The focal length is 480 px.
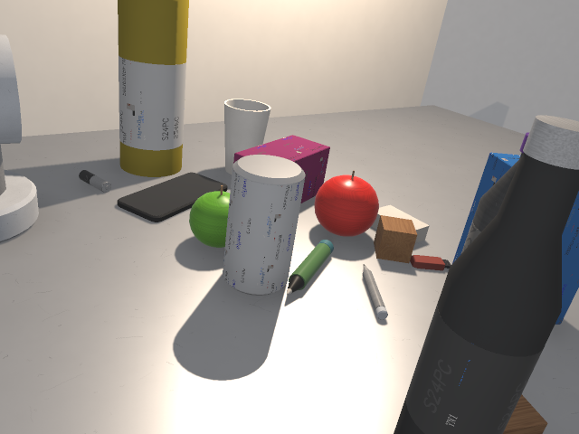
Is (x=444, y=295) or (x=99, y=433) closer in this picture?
(x=444, y=295)

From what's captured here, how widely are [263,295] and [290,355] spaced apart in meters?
0.08

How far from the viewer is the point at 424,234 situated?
2.015 feet

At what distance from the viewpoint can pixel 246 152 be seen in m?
0.61

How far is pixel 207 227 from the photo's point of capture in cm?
49.7

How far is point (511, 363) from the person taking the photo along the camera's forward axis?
0.25 metres

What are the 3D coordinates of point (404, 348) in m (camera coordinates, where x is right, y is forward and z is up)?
(0.101, 0.422, -0.116)

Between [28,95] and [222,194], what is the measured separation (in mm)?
469

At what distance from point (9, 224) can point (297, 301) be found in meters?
0.29

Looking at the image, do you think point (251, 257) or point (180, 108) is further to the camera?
point (180, 108)

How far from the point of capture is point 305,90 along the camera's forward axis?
1163 mm

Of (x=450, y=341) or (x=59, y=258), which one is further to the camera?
(x=59, y=258)

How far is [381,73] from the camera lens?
131.9 cm

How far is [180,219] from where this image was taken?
578 millimetres

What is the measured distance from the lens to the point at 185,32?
627mm

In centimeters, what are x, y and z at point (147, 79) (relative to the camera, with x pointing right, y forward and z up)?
(-18.1, 61.7, 17.7)

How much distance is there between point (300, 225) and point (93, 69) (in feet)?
1.60
